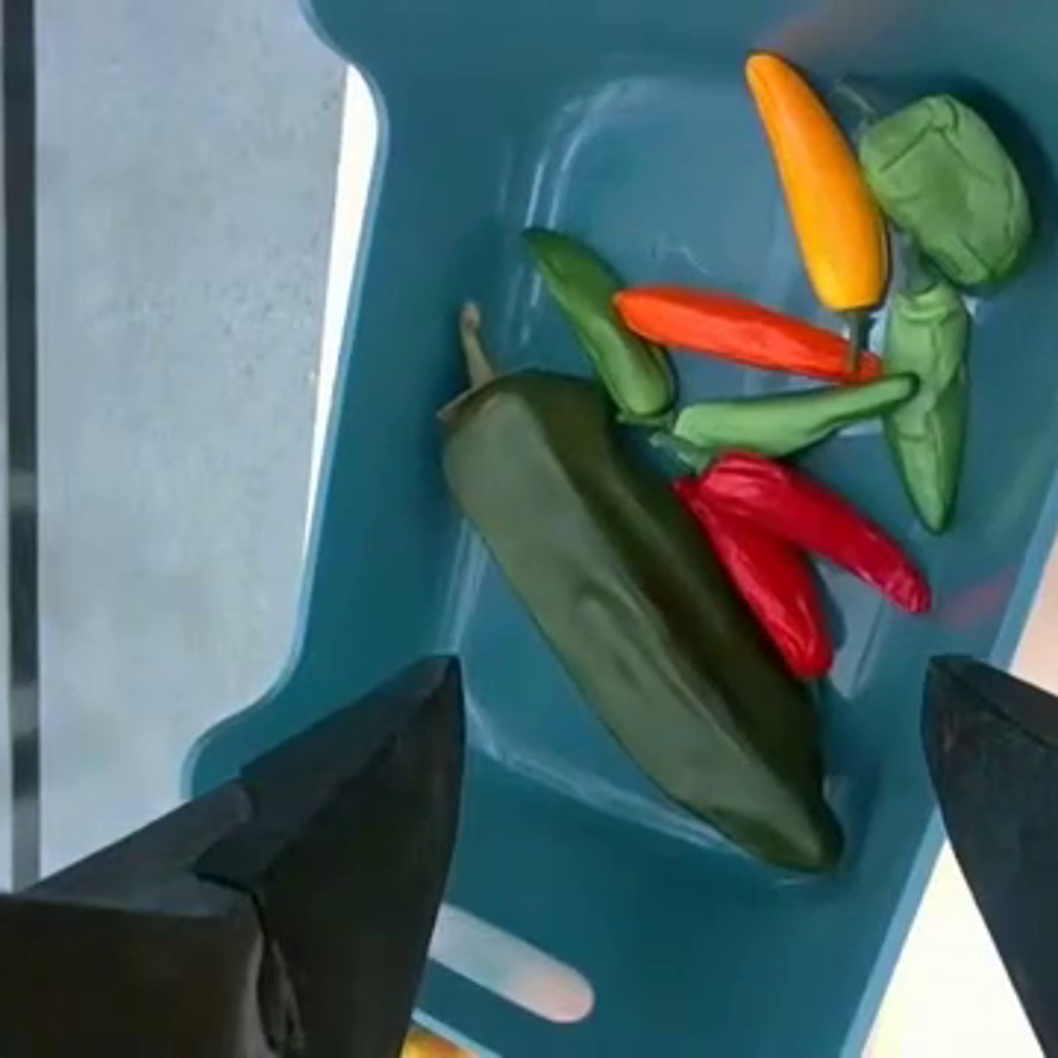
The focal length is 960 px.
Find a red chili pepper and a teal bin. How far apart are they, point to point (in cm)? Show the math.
Red chili pepper: at (750, 486), depth ≈ 20.4 cm
Teal bin: at (568, 107), depth ≈ 21.6 cm
Gap in the image plane ≈ 9.6 cm
Depth gap = 21.6 − 20.4 = 1.2 cm
Total distance = √(gap in the image plane² + depth gap²) = √(9.6² + 1.2²) = 9.7 cm
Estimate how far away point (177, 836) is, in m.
0.066
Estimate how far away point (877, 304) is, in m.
0.199
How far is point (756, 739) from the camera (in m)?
0.201
